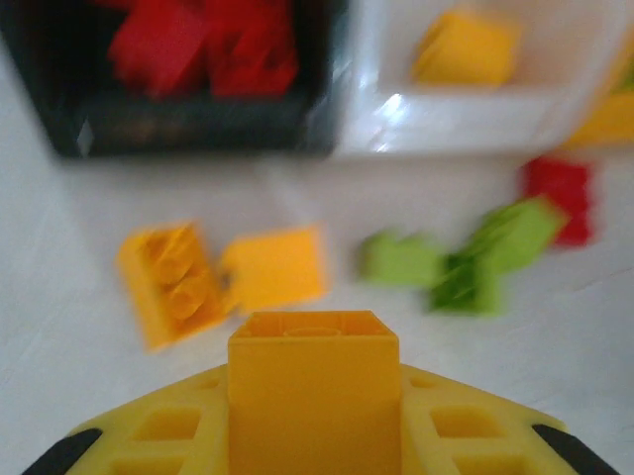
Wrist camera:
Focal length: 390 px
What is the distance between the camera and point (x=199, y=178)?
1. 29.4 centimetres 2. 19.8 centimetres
2
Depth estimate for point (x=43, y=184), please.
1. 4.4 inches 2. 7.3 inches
2
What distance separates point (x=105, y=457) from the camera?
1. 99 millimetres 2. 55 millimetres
2
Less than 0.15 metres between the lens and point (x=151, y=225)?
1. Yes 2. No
2
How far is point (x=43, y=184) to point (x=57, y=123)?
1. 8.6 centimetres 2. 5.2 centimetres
2
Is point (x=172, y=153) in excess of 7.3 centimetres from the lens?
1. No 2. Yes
2
